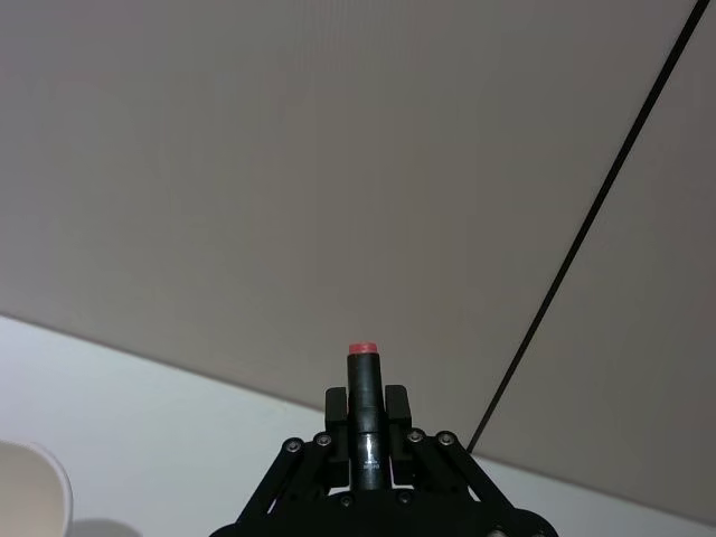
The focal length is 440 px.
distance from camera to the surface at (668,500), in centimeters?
31.8 cm.
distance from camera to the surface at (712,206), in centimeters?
19.2 cm.
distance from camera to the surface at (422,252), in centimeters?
24.5 cm.
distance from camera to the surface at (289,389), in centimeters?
34.8 cm.
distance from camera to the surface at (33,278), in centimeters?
34.4 cm.
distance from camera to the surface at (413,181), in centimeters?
22.1 cm.
